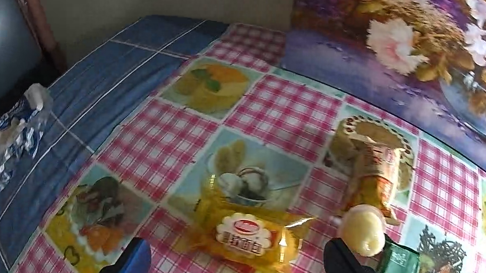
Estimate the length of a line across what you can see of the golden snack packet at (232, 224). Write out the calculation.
Real size ~ 9.4 cm
Edges: (194, 212), (301, 246)
Size in the image = sqrt((301 - 194)**2 + (246 - 212)**2) = 112 px
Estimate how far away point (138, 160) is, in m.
0.288
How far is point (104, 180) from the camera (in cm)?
27.7
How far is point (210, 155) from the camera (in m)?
0.284
